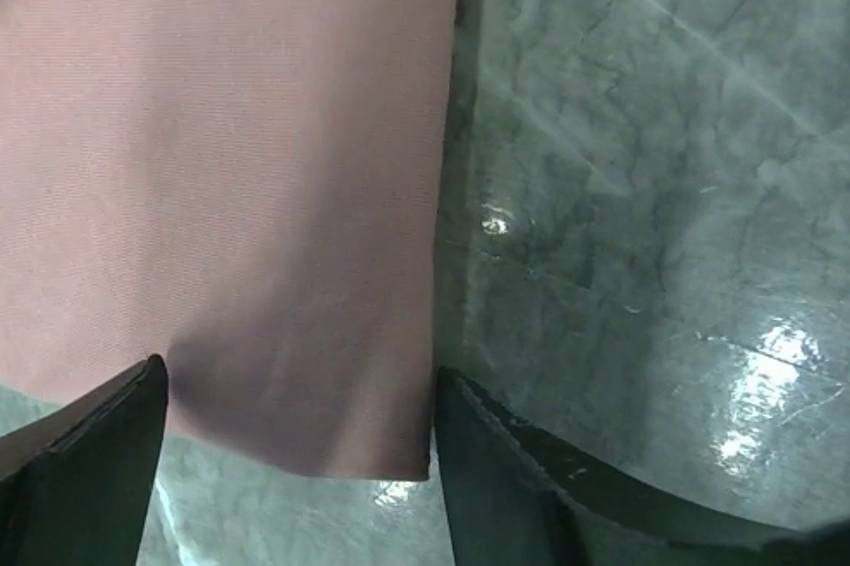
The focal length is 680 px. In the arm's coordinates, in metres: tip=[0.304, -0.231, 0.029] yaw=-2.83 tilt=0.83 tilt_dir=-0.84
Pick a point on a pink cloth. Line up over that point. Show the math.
Pink cloth: pixel (100, 124)
Spot straight below the gripper: (312, 373)
Error right in the picture ≈ -0.058 m
Error up in the picture ≈ 0.058 m
Picture right, in the arm's axes = (cos(yaw), sin(yaw)) = (cos(-2.83), sin(-2.83)) = (-0.952, -0.307)
Picture up, in the arm's axes = (-sin(yaw), cos(yaw)) = (0.307, -0.952)
Move = error right · picture right + error up · picture up = -0.058 · (-0.952, -0.307) + 0.058 · (0.307, -0.952) = (0.073, -0.037) m
Target = tip + move = (0.304, -0.231) + (0.073, -0.037) = (0.377, -0.268) m
Distance to move = √(0.073² + (-0.037)²) = 0.082 m
Lined up already (within 0.02 m)? 0.082 ≥ 0.02, so no
